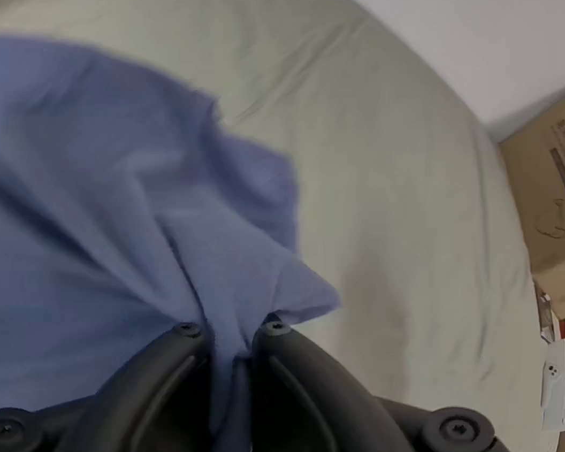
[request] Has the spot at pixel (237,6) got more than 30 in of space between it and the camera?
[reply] no
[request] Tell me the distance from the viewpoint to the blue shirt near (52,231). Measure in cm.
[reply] 15.4
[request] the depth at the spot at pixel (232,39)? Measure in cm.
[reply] 34.3
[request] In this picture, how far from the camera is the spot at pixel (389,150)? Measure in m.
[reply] 0.442
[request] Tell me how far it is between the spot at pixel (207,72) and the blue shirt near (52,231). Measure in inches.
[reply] 9.2
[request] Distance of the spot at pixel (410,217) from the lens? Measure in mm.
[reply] 403
